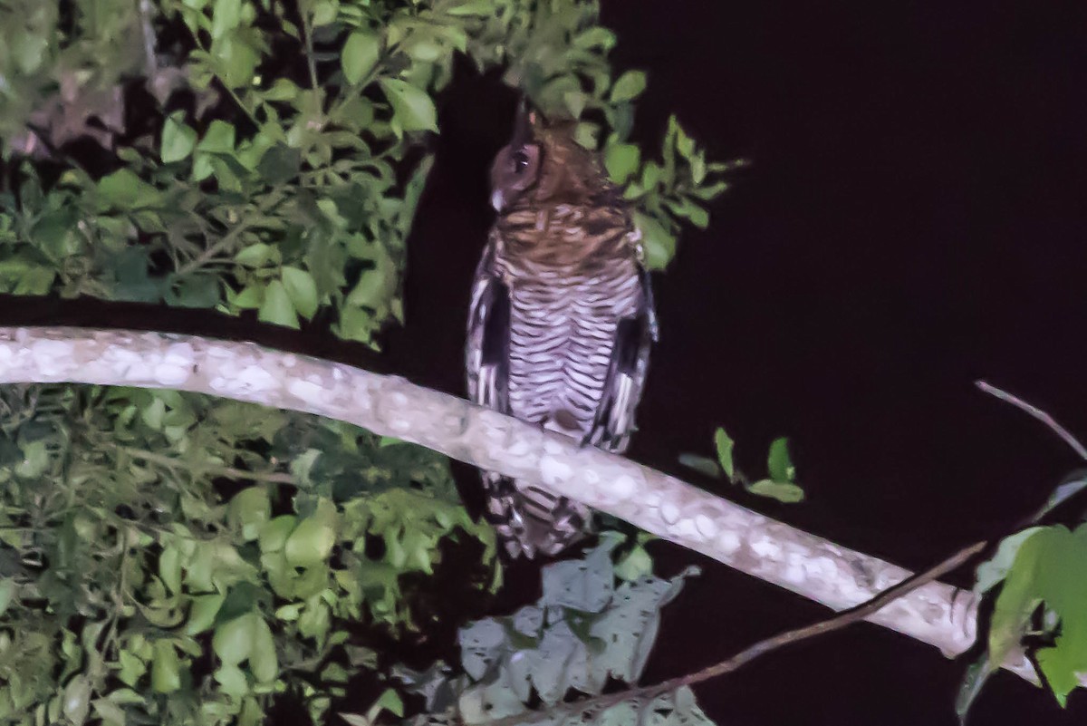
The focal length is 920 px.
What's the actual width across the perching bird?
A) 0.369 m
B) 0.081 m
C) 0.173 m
C)

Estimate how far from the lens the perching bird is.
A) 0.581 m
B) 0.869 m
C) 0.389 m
B)

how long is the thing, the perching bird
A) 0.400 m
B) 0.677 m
A)

